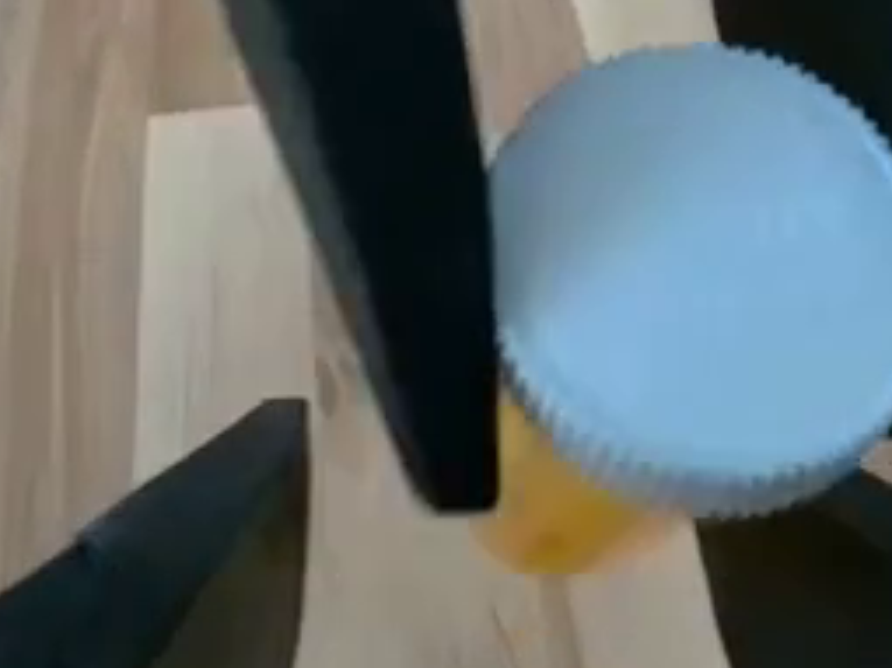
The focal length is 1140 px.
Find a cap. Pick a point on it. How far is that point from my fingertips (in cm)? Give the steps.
Where the fingertips would meet: at (525, 459), depth: about 11.0 cm
Cap: at (725, 278), depth: about 6.7 cm
Forward = object depth - fingertip depth = 6.7 - 11.0 = -4.3 cm
Right of the fingertips: about 0.8 cm
Down from the fingertips: about -1.8 cm
Distance = sqrt(forward^2 + right^2 + down^2) = sqrt((-4.3)^2 + 0.8^2 + (-1.8)^2) = 4.7 cm
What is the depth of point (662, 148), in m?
0.070
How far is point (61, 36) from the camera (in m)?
0.354
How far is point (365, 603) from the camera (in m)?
0.241
